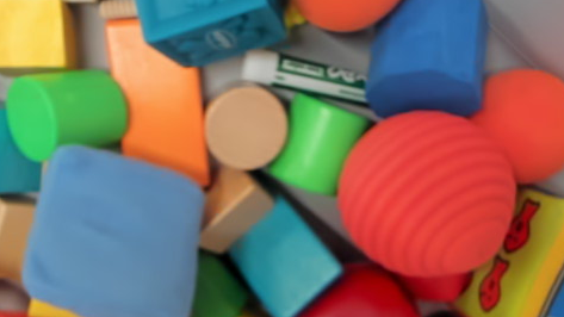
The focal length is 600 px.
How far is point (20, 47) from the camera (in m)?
0.30
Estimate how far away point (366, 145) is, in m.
0.29
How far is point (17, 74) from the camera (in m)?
0.32
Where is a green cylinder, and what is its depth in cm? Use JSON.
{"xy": [76, 107], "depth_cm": 29.3}
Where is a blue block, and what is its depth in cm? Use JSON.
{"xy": [428, 48], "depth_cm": 28.1}
